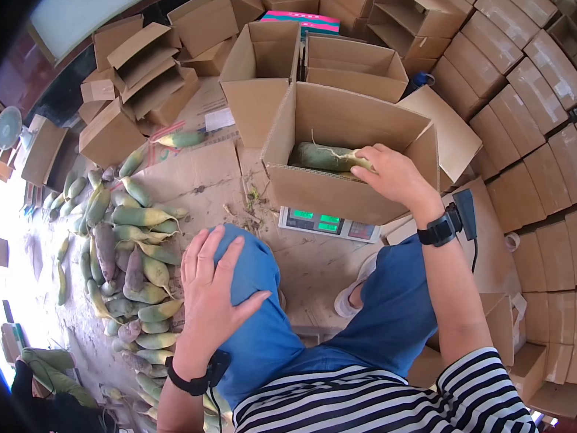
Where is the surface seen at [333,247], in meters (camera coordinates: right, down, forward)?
(0.149, 0.104, 0.739)

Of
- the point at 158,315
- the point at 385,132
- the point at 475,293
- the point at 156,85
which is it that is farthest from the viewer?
the point at 156,85

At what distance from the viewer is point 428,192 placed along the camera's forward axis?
0.871 feet

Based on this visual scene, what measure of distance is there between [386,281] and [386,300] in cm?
3.6

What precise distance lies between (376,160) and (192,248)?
284 mm

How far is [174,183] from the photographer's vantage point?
765 mm

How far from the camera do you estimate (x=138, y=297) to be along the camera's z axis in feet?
1.996

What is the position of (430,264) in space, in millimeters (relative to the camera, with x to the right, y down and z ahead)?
(194, 67, 265)

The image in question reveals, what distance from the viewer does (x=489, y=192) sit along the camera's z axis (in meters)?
0.758

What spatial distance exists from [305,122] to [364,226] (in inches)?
14.67

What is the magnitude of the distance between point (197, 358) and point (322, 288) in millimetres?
534

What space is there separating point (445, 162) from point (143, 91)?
115.4 cm

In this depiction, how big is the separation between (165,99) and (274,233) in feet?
2.339

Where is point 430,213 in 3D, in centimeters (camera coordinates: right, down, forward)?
(18.7, -0.4, 25.9)

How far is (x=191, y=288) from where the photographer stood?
24.9 centimetres

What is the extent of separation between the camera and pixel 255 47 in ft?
2.218

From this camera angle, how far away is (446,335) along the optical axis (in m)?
0.229

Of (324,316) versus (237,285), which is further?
(324,316)

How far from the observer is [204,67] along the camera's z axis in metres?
0.838

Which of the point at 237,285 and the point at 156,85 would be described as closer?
the point at 237,285

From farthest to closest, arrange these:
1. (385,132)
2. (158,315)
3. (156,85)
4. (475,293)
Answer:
(156,85)
(158,315)
(385,132)
(475,293)

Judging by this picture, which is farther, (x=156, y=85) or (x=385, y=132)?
(x=156, y=85)

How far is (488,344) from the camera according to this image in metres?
0.185
